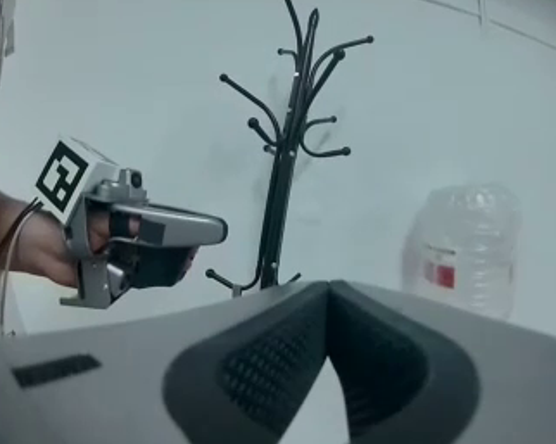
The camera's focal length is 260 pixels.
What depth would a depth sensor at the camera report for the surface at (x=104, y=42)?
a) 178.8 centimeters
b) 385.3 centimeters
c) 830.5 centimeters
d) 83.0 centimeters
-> d
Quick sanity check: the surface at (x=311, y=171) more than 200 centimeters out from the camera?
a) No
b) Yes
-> a
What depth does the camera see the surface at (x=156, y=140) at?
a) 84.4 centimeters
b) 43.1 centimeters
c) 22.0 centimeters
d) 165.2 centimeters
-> a
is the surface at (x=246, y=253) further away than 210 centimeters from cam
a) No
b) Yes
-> a
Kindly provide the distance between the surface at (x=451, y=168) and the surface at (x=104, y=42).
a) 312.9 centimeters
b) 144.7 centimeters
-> b
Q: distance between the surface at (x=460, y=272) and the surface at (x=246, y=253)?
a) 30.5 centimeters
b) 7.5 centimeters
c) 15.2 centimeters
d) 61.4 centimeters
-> d
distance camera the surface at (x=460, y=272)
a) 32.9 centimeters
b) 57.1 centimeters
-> b
